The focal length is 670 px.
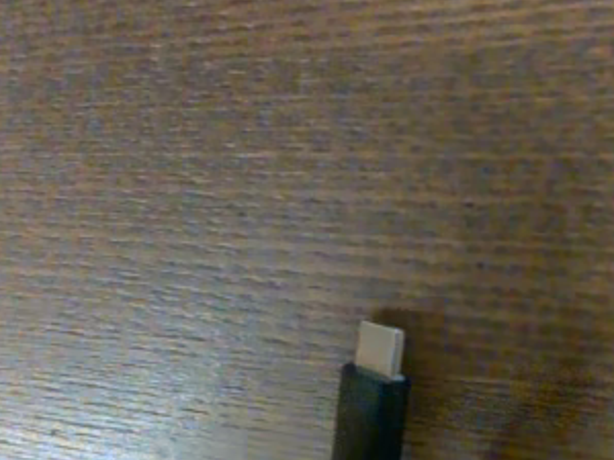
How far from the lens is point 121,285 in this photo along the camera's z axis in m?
0.124

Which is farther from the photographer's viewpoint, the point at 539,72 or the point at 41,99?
the point at 41,99

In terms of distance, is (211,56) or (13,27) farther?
(13,27)

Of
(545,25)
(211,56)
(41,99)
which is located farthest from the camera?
(41,99)

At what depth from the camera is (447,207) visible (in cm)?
9.1

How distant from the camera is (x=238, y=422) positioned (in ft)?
0.381

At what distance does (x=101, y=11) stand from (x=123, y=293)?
4.9cm

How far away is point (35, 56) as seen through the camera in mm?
125

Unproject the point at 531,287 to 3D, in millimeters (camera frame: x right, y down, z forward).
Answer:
(30, 8, 86)

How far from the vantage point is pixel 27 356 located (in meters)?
0.141

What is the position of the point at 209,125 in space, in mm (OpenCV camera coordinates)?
(-15, -16, 109)

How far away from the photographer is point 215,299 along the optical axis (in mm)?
114

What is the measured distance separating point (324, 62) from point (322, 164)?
0.048 feet

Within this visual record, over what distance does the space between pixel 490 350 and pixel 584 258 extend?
0.061 ft

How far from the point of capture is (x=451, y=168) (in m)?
0.090

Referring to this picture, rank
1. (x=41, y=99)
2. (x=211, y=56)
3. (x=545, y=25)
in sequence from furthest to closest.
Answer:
(x=41, y=99) > (x=211, y=56) > (x=545, y=25)

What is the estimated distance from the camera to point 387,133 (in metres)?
0.093

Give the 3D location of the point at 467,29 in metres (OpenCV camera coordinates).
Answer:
(0.021, -0.026, 0.086)

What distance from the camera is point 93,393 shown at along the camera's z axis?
0.438 ft

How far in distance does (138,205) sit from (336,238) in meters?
0.039
